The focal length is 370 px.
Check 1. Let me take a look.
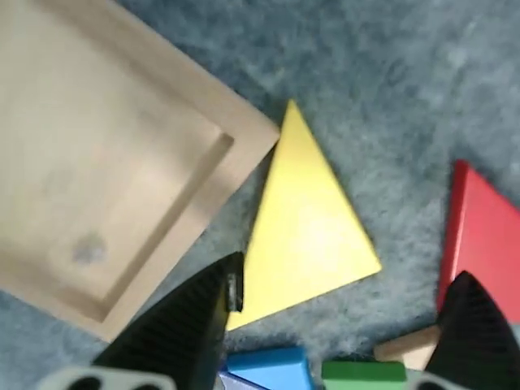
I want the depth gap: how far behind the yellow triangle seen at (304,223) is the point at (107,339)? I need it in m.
0.031

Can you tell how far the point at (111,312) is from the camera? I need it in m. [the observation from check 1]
0.152

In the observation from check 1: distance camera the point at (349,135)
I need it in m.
0.120

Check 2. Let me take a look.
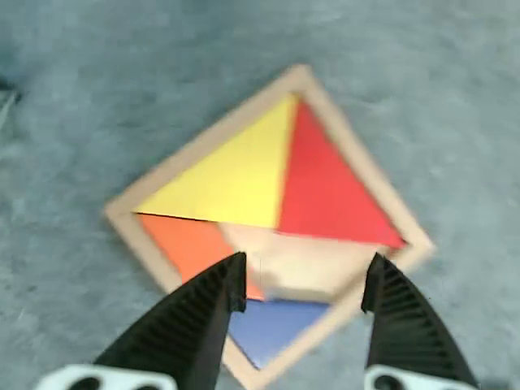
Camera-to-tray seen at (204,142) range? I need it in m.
0.179

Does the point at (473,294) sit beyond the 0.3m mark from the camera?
no

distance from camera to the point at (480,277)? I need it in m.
0.203

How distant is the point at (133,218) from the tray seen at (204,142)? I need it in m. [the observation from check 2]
0.050

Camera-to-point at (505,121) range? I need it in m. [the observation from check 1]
0.115

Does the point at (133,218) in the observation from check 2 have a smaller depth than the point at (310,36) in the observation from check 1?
no

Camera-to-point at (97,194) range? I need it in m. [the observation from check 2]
0.183

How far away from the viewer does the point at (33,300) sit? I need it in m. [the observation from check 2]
0.180

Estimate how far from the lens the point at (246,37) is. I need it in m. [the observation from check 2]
0.190

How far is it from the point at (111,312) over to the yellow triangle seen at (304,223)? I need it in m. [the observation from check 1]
0.090

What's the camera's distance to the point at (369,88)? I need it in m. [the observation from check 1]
0.112

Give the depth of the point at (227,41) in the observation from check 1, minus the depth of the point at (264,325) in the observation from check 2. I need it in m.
-0.075

